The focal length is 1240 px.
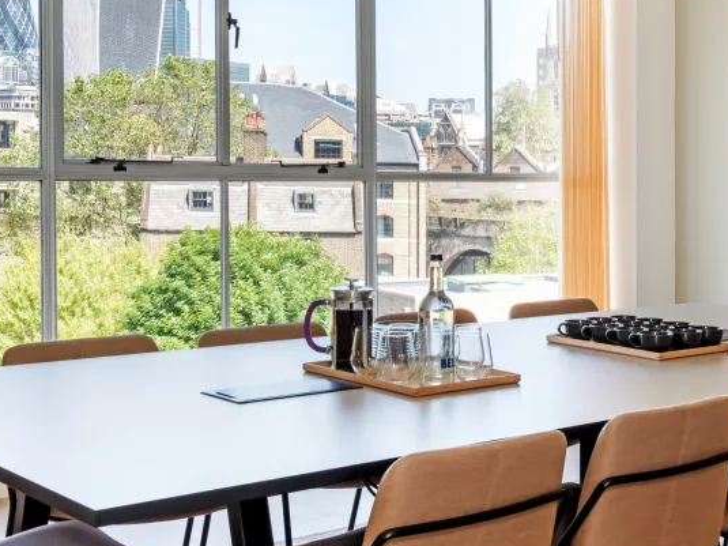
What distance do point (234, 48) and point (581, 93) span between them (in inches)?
85.3

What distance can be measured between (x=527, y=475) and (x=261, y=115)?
3.83 meters

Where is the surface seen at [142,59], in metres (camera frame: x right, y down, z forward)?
(-0.96, -0.94, 5.55)

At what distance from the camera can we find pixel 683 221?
722cm

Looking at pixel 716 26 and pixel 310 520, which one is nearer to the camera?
pixel 310 520

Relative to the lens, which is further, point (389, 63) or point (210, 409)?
point (389, 63)

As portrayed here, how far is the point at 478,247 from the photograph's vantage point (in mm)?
6754

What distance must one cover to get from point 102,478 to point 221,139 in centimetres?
371

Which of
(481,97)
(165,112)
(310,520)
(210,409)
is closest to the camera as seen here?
(210,409)

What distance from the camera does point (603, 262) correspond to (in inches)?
278

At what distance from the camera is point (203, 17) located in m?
5.69

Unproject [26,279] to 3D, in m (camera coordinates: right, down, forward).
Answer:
(-1.37, 0.02, 5.30)

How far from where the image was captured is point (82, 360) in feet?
11.7

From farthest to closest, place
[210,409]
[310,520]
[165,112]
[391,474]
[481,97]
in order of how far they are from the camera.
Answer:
[481,97] → [165,112] → [310,520] → [210,409] → [391,474]

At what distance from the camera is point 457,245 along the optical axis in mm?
6669

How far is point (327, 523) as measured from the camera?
4662mm

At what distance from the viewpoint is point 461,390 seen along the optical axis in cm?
296

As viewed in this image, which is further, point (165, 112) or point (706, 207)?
point (706, 207)

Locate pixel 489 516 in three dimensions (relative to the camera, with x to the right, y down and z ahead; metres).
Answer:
(0.23, 0.44, 2.28)

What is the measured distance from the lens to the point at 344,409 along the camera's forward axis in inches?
109

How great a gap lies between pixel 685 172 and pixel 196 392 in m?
4.85

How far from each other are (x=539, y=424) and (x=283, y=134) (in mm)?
3617

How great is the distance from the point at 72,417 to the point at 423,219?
3.95 m
